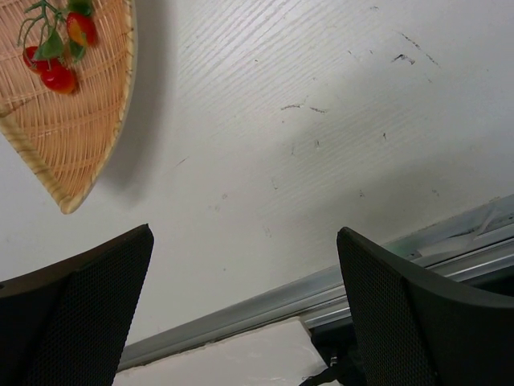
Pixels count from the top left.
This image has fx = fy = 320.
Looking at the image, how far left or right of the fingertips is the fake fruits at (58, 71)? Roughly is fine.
Left: 0.17 m.
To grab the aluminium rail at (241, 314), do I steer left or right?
Left.
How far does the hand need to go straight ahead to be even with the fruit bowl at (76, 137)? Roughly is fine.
0.15 m.
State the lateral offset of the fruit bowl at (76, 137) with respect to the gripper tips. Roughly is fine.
Left: 0.17 m.
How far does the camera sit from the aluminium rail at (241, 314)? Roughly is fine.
0.34 m.
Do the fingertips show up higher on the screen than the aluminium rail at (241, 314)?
Yes.
